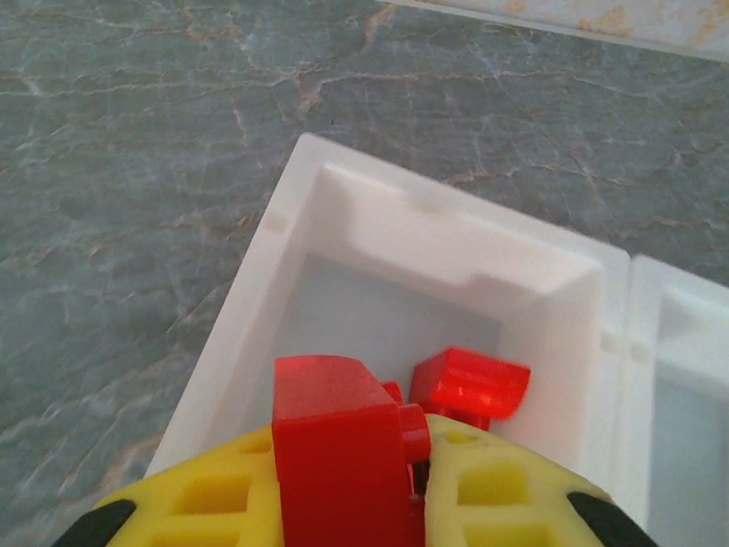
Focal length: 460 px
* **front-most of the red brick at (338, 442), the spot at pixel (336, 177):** the red brick at (338, 442)
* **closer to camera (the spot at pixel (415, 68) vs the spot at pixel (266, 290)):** the spot at pixel (266, 290)
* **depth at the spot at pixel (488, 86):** 27.8 cm
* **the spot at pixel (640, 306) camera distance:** 15.0 cm
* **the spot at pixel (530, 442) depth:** 15.7 cm
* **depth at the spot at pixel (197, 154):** 23.0 cm
